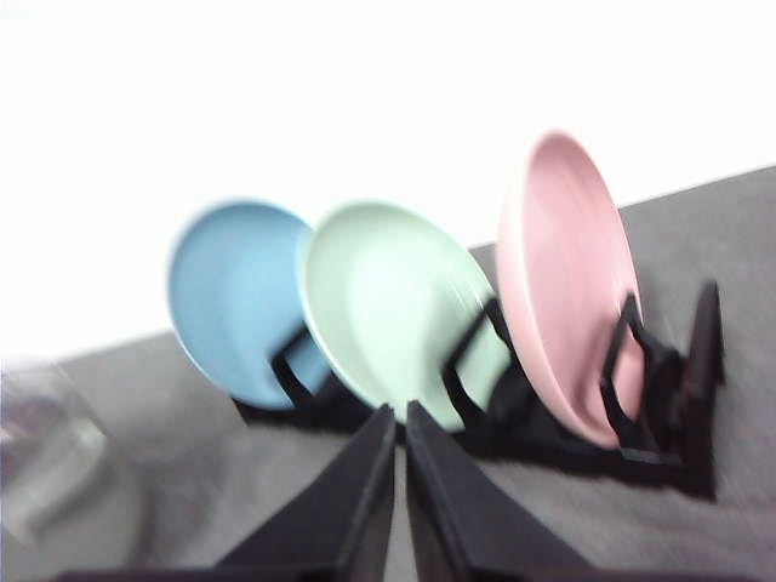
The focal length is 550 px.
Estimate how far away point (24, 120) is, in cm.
73.1
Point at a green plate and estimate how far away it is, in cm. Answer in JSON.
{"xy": [394, 291], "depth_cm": 46.6}
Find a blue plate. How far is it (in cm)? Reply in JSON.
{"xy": [233, 291], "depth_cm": 51.8}
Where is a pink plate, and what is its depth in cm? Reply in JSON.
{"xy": [566, 275], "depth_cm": 36.5}
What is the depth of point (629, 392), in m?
0.36
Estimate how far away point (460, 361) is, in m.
0.40
